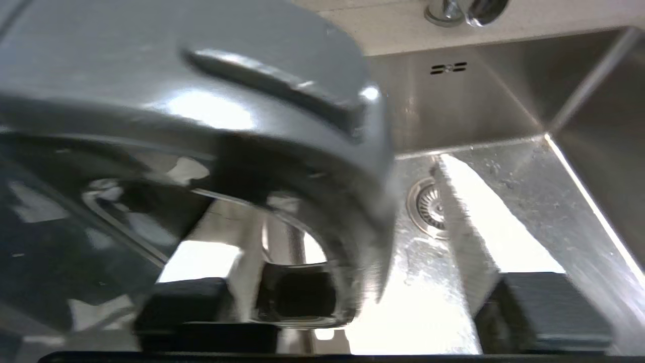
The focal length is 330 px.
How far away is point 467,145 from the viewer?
57.9 centimetres

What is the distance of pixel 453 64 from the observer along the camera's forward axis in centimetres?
41.7

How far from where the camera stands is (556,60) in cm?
43.8

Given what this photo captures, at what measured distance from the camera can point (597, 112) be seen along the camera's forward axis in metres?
0.49

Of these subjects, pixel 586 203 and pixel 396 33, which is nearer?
pixel 396 33

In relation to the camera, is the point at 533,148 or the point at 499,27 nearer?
the point at 499,27

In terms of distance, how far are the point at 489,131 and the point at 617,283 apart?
0.28 metres

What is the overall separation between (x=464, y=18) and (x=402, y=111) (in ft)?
0.46

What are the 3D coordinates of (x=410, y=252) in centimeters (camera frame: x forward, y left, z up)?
(49.4, -13.1, -10.0)

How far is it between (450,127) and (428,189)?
0.350 feet

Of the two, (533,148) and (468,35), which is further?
(533,148)

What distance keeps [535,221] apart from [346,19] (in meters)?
0.42

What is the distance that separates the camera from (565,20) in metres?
0.41

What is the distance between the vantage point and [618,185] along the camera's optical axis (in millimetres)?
475

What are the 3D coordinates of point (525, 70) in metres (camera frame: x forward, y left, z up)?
(0.447, -0.279, 0.160)

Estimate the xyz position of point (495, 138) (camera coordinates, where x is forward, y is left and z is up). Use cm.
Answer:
(57.5, -30.4, 8.6)

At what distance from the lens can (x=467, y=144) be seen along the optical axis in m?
0.58

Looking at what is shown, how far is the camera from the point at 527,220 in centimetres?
51.4

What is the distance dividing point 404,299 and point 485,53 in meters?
0.34

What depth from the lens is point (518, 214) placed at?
519 mm

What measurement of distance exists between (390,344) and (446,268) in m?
0.14
